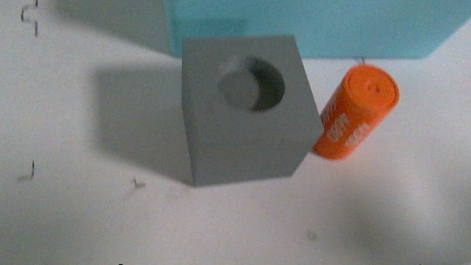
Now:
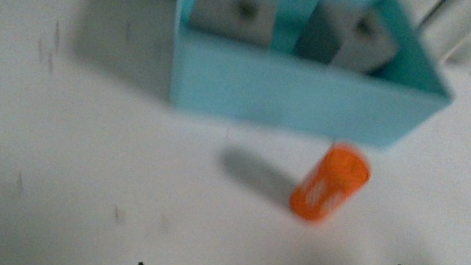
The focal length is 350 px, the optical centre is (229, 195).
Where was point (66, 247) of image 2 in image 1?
[91, 226]
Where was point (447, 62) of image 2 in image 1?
out of view
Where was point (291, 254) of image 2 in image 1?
[327, 196]
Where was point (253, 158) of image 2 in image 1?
hidden
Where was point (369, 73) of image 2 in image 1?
out of view
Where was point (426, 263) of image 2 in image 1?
out of view
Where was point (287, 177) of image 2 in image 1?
hidden
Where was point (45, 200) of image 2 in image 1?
[60, 181]
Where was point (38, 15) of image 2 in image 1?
out of view
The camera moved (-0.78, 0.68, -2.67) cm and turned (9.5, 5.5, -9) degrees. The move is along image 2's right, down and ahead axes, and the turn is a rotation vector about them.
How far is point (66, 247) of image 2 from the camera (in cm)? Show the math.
Match in image 1: (91, 226)
Lens distortion: small
Corrected for the turn = (91, 226) rotated by (-9.5, -5.5, 9) degrees = (38, 262)
Shift in x = 38 - 66 = -28 px
Pixels from centre = 38 - 229 = -191 px
Depth = (focal length * move right - pixels from centre * move ahead) / shift = (350 * (-0.78) - (-191) * (-2.67)) / (-28) = (-273 - 509.97) / (-28) = -782.97 / (-28) = 28.0 cm
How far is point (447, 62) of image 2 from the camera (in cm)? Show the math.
Match in image 1: out of view, so can't triangulate
Estimated depth ~ 64.0 cm
